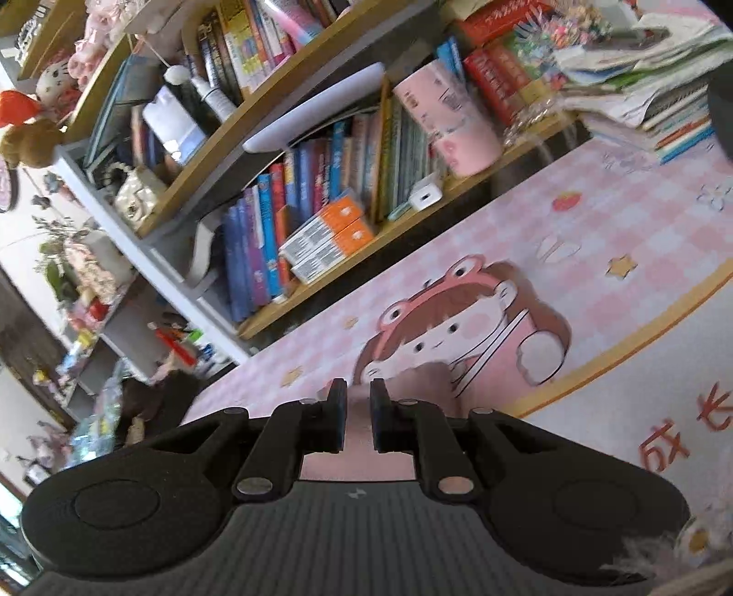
Query: Find the distance between the mat at pixel (618, 219) and the spot at (325, 335).
Result: 15.5 inches
Query: 10 inches: is the pink cup at pixel (450, 128) farther than that from the camera? (Y/N)
Result: Y
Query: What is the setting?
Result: a cluttered desk with bookshelves
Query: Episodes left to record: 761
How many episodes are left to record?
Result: 761 episodes
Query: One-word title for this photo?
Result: Bookshelf
Query: From the pink cup at pixel (450, 128), how far is the spot at (227, 421)?
Result: 17.4 inches
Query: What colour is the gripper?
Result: black
